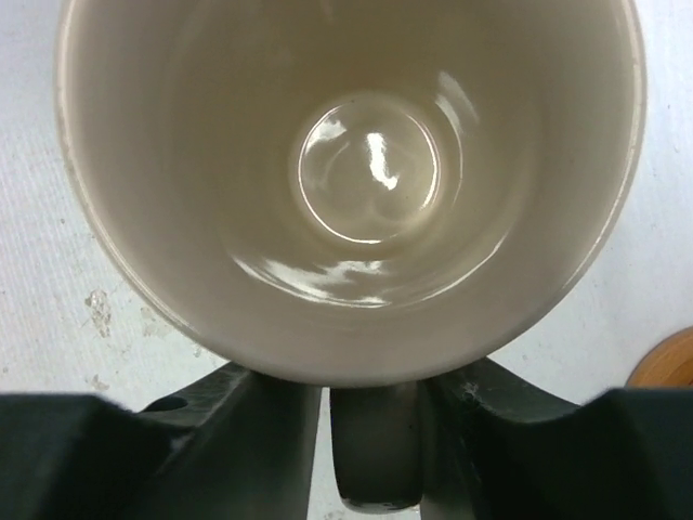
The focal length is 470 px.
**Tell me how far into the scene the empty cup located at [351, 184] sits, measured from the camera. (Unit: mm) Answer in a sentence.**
Along the camera's viewing axis, the empty cup located at [351, 184] is 141 millimeters out.

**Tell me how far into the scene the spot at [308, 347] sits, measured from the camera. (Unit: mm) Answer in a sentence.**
Along the camera's viewing axis, the spot at [308, 347] is 85 millimeters out.

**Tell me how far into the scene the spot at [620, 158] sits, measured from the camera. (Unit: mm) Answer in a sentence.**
Along the camera's viewing axis, the spot at [620, 158] is 79 millimeters out.

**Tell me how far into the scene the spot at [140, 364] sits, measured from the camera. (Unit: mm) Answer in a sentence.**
Along the camera's viewing axis, the spot at [140, 364] is 224 millimeters out.

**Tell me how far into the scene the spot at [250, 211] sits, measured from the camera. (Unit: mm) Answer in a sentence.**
Along the camera's viewing axis, the spot at [250, 211] is 119 millimeters out.

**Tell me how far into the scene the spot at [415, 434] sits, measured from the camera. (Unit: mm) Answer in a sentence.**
Along the camera's viewing axis, the spot at [415, 434] is 102 millimeters out.

